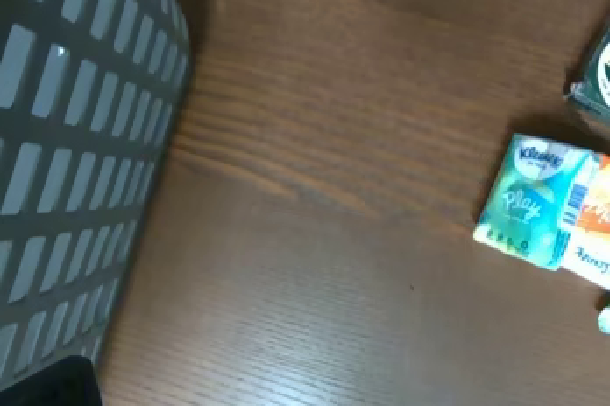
Question: Would you mind estimating how wide the mint wipes pack at [546, 174] is?
A: 7 millimeters
B: 14 millimeters
C: 53 millimeters
D: 27 millimeters
Answer: C

Question: What distance separates the mint wipes pack at [546, 174] from the camera?
A: 635 millimeters
B: 342 millimeters
C: 99 millimeters
D: 184 millimeters
Answer: B

